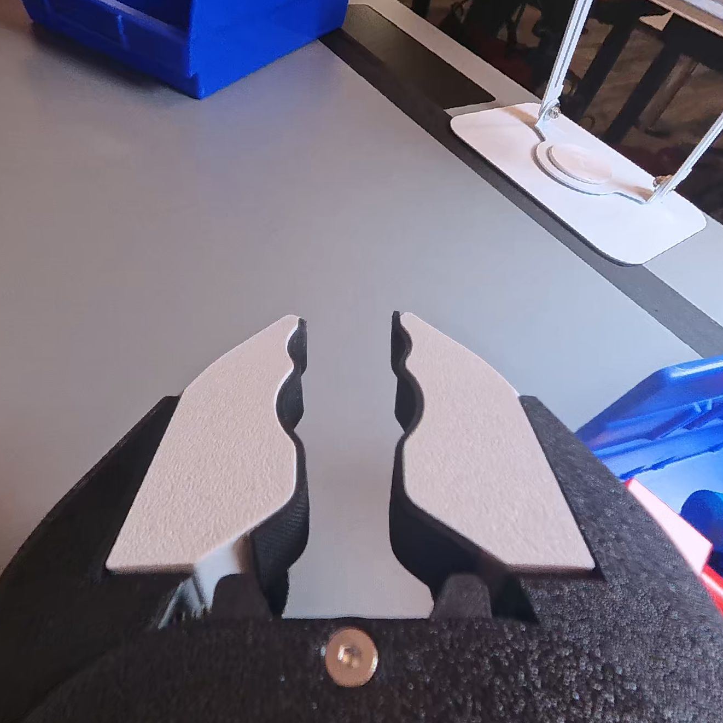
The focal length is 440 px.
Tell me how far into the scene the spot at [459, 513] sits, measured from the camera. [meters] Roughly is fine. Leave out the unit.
0.07

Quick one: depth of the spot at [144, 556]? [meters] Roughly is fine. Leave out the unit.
0.06

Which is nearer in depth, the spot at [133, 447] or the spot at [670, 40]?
spot at [133, 447]

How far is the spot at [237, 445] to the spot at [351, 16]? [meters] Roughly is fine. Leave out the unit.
0.65

